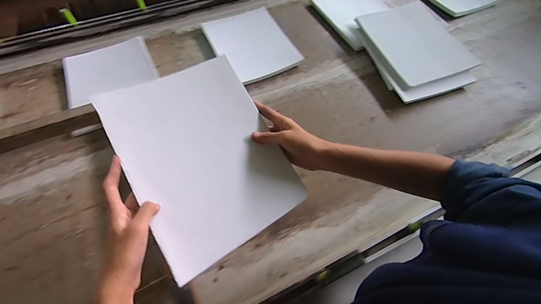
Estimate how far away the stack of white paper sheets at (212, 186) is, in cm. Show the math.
Endpoints: (95, 95), (189, 282)
Actual size: about 30.0 cm
Size in pixels = sqrt((189 - 95)^2 + (282 - 95)^2) = 209 px
Focal length: about 260 px
Distance from the camera = focal length * actual size / size in pixels = 260 * 30.0 / 209 = 37.3 cm
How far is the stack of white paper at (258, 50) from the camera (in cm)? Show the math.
Endpoints: (201, 24), (303, 58)
Actual size: about 30.6 cm
Size in pixels = sqrt((303 - 201)^2 + (58 - 24)^2) = 108 px
Distance from the camera = focal length * actual size / size in pixels = 260 * 30.6 / 108 = 73.7 cm
